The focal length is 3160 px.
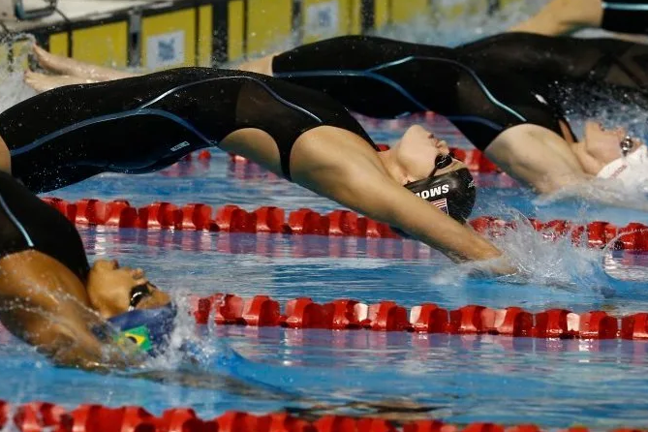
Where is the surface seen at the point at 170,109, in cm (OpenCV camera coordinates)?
(-45, -31, 927)

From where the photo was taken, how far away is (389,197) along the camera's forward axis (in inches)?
358

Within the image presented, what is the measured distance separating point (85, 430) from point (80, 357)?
1.97 ft

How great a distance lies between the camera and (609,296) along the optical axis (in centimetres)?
1030

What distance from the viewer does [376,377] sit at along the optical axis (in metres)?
8.09

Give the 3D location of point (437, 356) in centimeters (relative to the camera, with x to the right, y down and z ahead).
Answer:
(31, 39, 868)

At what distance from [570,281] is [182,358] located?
3057 mm

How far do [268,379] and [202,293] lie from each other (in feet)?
6.46

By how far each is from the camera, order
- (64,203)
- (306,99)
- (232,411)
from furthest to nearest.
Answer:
1. (64,203)
2. (306,99)
3. (232,411)

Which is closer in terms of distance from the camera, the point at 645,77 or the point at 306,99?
the point at 306,99

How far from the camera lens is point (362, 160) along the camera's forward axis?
30.1ft

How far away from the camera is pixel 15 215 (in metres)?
7.51

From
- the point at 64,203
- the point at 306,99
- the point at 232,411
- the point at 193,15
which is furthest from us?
the point at 193,15

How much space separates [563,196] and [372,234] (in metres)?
0.87

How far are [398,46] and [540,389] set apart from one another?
4.51 m

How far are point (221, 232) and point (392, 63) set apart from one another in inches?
38.0

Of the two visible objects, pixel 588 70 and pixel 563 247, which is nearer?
pixel 563 247

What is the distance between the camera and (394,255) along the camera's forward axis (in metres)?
11.7

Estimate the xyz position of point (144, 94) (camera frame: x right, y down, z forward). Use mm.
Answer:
(-528, -358, 9315)

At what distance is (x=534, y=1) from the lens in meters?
25.4

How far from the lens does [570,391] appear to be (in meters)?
7.92

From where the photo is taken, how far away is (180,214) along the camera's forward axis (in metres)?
12.5

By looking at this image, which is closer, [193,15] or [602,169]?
[602,169]
